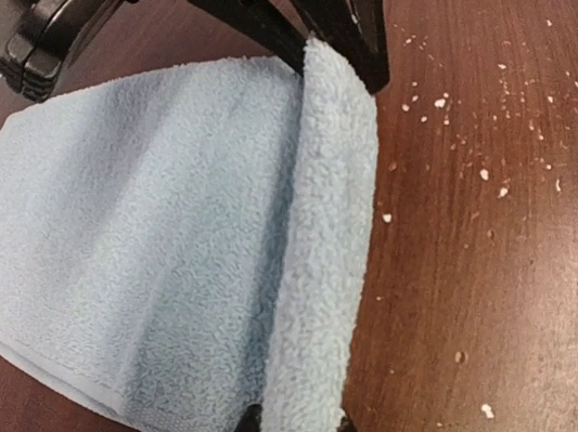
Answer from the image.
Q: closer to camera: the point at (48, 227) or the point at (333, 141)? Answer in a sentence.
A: The point at (333, 141) is nearer the lens.
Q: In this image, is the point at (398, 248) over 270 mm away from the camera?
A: no
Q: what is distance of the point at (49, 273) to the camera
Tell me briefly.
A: About 138 mm.
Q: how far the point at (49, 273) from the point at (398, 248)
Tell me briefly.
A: Estimated: 146 mm.
